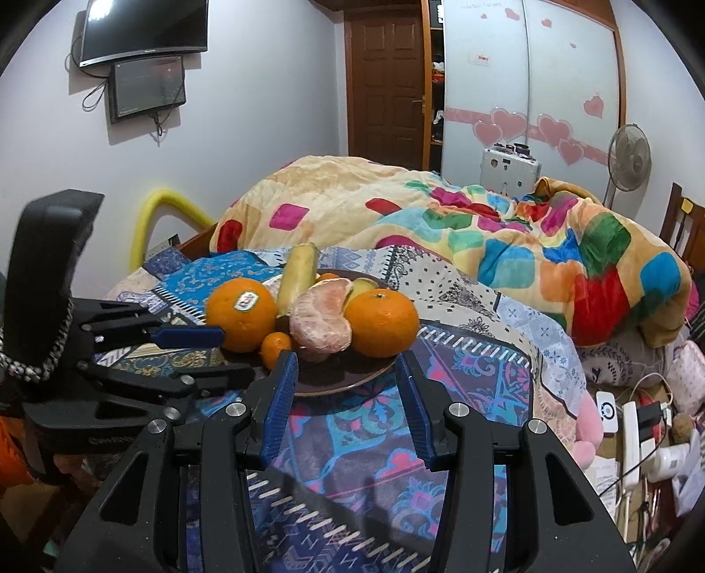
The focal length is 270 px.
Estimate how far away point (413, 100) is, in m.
2.003
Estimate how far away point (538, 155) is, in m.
1.360
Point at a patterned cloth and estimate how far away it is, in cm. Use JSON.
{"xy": [564, 255], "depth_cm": 45.7}
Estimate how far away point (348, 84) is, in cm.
214.0
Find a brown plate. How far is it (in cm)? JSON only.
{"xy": [346, 369], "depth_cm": 22.7}
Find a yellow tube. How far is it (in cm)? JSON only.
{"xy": [165, 195], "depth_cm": 106.1}
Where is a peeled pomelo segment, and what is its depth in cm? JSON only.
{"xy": [319, 327], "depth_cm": 20.1}
